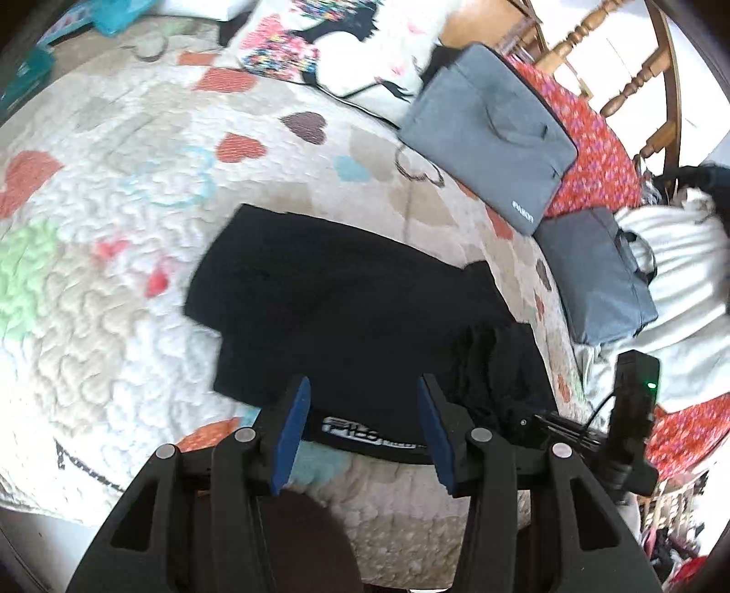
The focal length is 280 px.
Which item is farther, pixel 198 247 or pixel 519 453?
pixel 198 247

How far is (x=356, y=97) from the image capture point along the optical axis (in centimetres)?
38.3

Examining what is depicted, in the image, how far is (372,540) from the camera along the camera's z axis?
181 millimetres

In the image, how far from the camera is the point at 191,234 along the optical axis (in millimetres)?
187

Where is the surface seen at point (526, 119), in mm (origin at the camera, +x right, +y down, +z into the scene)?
(331, -382, 405)

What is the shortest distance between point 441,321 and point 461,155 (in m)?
0.378

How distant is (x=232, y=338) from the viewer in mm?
161

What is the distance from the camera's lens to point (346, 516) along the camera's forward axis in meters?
0.178

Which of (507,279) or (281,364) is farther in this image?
(507,279)

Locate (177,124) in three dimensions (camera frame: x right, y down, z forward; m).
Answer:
(-0.214, -0.209, 0.217)

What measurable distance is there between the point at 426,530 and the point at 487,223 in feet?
1.588

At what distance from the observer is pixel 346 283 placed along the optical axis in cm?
21.9

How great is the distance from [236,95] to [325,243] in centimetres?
29.8

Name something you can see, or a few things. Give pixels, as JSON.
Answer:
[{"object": "bed", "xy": [114, 319]}]

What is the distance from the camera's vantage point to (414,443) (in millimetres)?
201

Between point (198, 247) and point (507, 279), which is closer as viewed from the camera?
point (198, 247)

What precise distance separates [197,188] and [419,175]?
1.093 ft

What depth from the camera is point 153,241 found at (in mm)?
165
